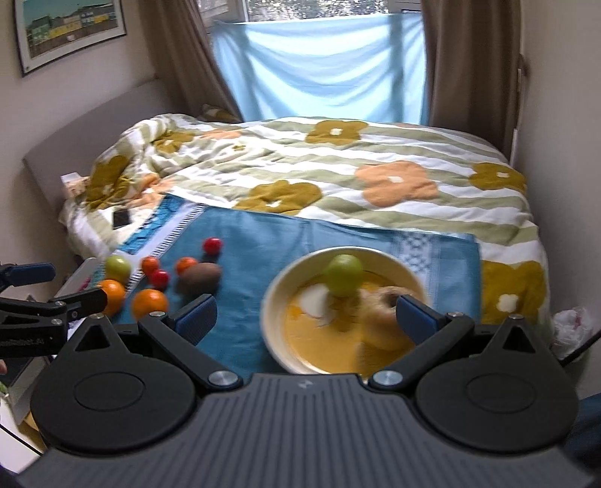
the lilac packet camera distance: no lilac packet visible
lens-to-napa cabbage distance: not in view
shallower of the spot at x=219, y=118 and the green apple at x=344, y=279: the green apple at x=344, y=279
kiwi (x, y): x=198, y=277
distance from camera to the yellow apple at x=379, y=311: 26.9 centimetres
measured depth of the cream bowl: 34.2 centimetres
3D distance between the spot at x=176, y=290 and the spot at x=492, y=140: 152.5 centimetres
